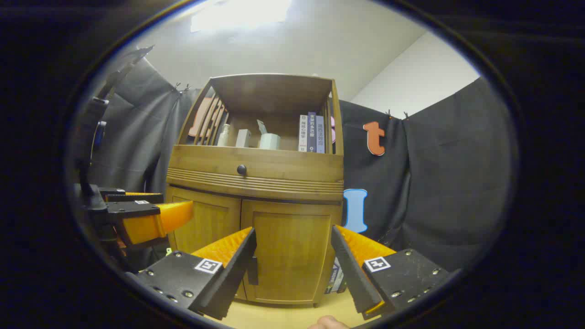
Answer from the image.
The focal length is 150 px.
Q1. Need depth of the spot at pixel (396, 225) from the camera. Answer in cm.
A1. 71.8

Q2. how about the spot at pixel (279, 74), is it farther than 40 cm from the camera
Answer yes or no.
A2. yes

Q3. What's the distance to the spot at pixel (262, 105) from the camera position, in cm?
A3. 75.0

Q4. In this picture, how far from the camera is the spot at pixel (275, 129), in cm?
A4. 78.3

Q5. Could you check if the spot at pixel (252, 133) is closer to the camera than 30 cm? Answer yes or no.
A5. no

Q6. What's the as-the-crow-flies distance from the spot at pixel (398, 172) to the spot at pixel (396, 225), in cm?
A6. 40.1

